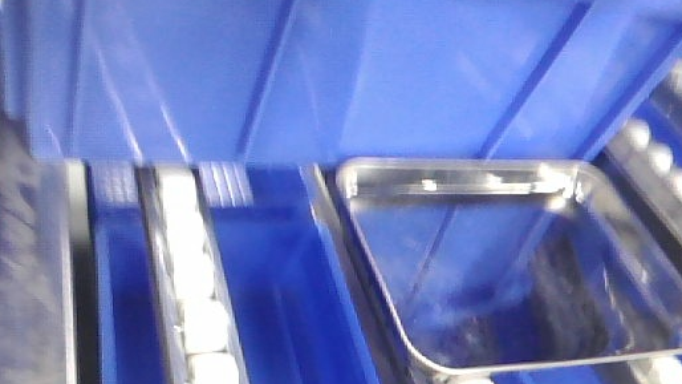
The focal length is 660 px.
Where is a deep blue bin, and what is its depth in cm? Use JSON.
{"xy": [153, 63], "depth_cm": 35.7}
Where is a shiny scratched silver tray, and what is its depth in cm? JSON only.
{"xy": [502, 230], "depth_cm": 53.2}
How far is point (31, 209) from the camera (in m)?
0.364
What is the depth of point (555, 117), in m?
0.508
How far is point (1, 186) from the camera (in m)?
0.365
